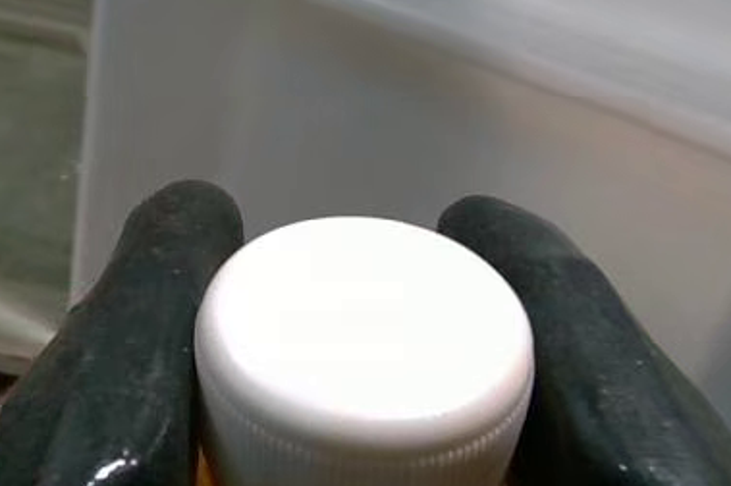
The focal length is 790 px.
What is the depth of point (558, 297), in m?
0.07
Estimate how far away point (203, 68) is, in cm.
34.8
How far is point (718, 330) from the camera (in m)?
0.26
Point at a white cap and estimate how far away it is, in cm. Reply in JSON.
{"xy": [363, 348], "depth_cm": 6.2}
